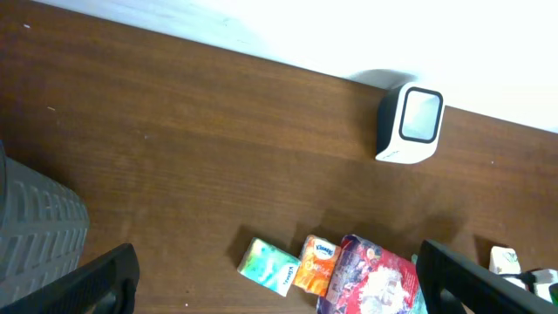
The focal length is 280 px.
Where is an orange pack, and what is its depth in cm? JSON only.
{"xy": [320, 253], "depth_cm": 42.2}
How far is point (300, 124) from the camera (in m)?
0.48
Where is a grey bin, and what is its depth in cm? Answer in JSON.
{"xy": [44, 212], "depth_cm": 22.4}
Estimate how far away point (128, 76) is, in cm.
42.3
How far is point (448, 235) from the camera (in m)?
0.52
